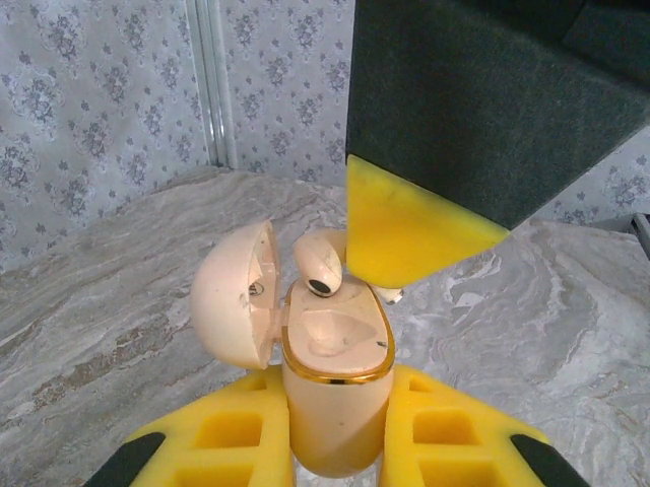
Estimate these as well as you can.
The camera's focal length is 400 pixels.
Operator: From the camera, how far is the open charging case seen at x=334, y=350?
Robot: about 7.7 cm
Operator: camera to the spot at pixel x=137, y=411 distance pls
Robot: about 30.1 cm
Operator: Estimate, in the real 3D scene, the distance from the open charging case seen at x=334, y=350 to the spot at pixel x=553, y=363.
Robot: about 34.0 cm
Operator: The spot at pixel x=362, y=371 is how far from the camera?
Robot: about 6.9 cm
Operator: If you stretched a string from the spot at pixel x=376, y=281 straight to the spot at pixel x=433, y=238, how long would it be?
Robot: about 2.3 cm
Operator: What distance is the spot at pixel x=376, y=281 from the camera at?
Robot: about 9.8 cm
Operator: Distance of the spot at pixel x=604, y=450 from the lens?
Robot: about 27.7 cm
